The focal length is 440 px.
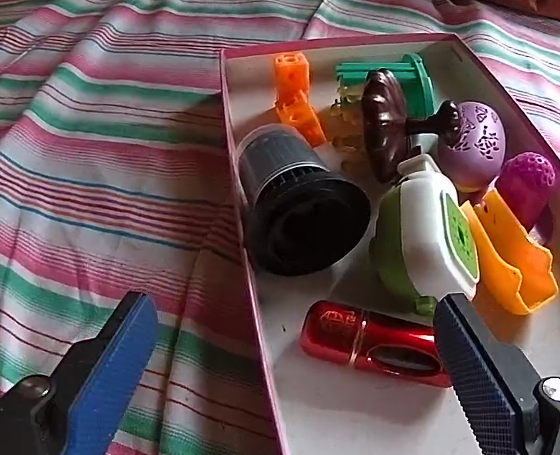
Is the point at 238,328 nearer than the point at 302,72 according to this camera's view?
Yes

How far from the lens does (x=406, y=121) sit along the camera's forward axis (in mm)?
228

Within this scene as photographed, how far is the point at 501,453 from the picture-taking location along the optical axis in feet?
0.228

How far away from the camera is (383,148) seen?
0.216m

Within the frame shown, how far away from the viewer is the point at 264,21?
0.370 m

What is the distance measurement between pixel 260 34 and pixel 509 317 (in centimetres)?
29.6

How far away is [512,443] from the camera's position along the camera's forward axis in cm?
6.5

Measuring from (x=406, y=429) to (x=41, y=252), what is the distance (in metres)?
0.214

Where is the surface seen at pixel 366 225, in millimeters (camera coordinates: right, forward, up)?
(41, 207, 1)

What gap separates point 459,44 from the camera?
0.302 m

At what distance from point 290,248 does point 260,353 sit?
0.184 ft

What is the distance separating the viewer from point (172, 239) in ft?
0.780

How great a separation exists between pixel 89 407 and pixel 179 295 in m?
0.145

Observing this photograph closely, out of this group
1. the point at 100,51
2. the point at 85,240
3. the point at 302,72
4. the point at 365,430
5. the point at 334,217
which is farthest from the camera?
the point at 100,51

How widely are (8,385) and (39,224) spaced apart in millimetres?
103

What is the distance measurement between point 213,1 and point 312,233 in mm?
314

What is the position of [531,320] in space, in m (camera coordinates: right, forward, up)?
(0.128, 0.198, -0.051)

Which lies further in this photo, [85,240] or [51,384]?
[85,240]

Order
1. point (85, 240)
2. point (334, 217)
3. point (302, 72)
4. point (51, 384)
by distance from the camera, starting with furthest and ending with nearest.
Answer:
point (302, 72)
point (85, 240)
point (334, 217)
point (51, 384)

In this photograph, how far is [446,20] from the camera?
0.394 meters

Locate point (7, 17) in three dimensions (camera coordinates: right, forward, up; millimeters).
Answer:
(-338, 420, 245)

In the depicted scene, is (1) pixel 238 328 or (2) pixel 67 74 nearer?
(1) pixel 238 328

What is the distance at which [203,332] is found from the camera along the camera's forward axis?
0.651 feet
